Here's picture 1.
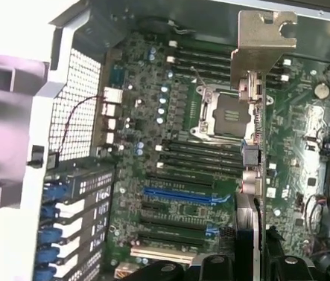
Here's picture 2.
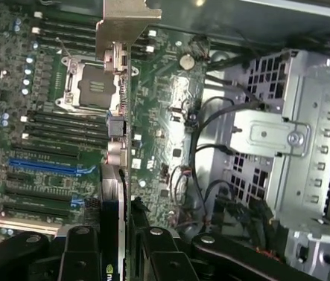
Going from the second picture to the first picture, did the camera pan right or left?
left
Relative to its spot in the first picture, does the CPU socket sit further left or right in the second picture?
left
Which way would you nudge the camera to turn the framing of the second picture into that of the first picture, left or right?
left
